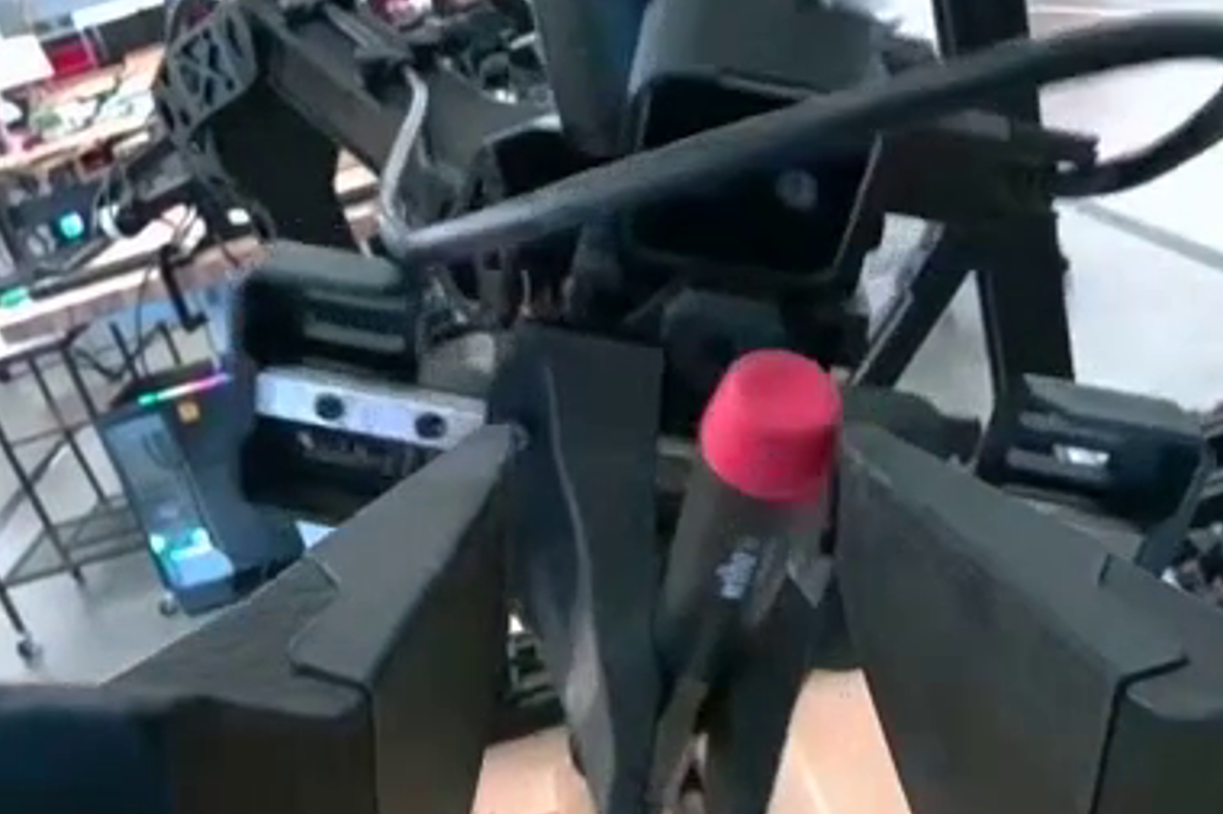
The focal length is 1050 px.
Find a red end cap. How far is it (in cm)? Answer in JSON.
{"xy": [774, 419], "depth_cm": 10.7}
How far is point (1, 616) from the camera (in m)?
2.672
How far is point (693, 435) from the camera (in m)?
0.197
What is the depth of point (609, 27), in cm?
23.7
